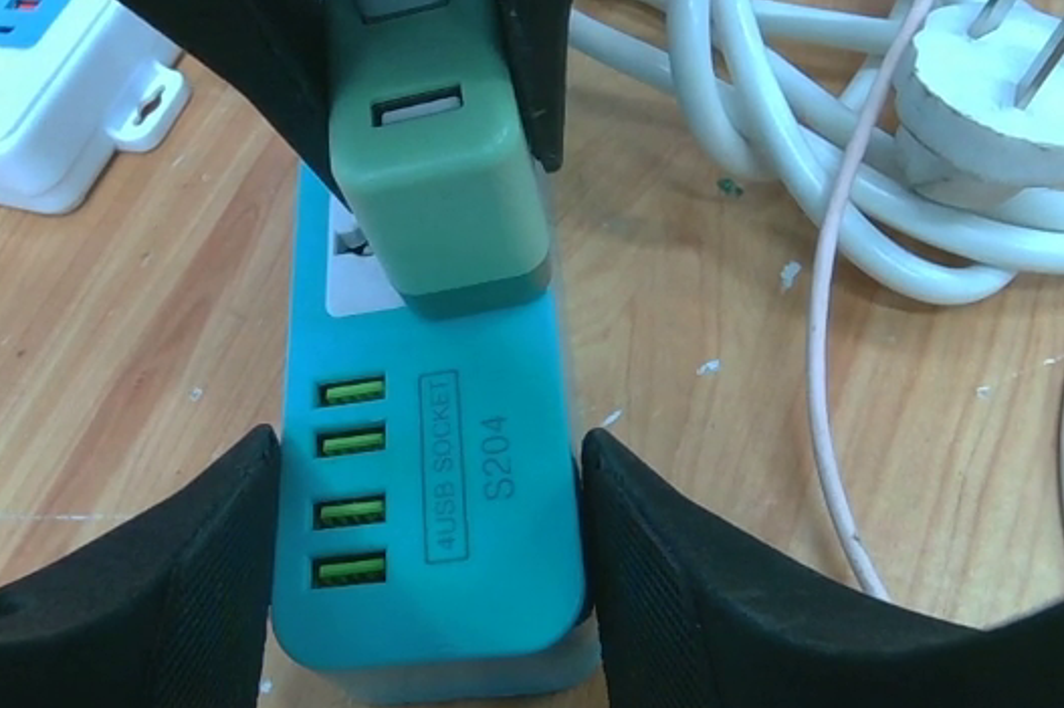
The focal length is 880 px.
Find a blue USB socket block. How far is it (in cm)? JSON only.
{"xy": [431, 587], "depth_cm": 12.6}
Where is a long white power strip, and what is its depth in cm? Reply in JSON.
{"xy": [3, 126], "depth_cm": 21.5}
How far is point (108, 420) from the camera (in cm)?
19.9
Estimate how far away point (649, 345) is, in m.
0.175
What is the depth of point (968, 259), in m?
0.162
